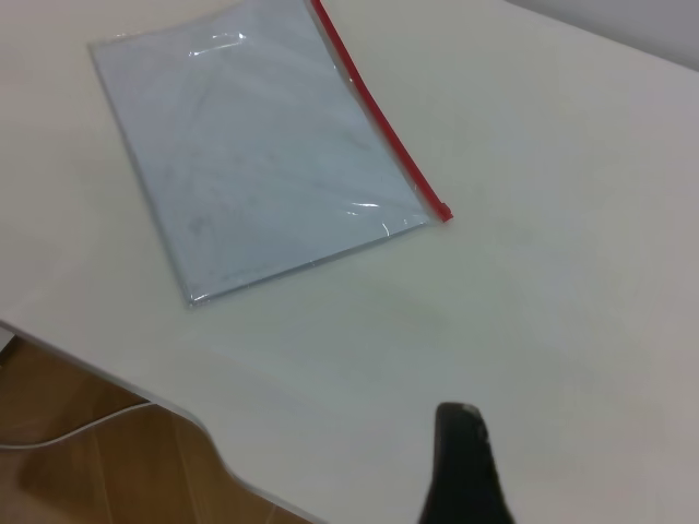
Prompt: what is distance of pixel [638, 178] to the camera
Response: 62.5 cm.

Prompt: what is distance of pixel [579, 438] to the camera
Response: 48.5 cm.

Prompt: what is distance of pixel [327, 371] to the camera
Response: 49.5 cm.

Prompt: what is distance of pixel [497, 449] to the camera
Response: 47.5 cm.

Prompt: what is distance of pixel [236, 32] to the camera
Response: 68.3 cm.

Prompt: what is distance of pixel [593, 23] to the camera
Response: 75.2 cm.

